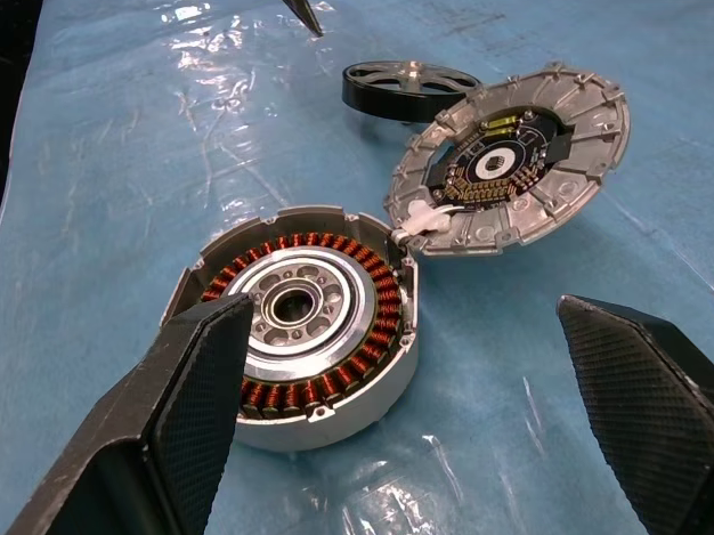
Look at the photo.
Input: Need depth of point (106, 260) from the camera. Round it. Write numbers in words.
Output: nine inches
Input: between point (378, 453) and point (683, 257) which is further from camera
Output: point (683, 257)
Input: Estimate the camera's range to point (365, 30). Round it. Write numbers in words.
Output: fifteen inches
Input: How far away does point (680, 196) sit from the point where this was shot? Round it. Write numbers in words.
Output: eight inches
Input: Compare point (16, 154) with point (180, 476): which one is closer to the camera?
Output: point (180, 476)
